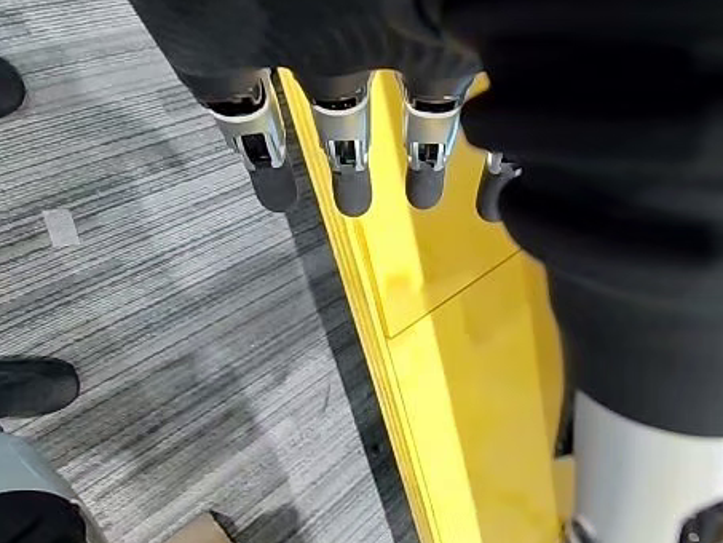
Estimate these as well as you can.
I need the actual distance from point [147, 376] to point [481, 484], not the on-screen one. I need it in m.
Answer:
Looks like 0.509 m.
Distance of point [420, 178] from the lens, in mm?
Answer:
Estimated at 187 mm.
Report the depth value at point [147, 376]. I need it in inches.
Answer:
It's roughly 24.8 in from the lens.
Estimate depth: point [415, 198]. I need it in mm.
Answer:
That's 202 mm.
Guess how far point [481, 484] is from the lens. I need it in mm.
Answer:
Roughly 746 mm from the viewpoint.
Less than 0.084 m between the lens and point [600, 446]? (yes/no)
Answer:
yes
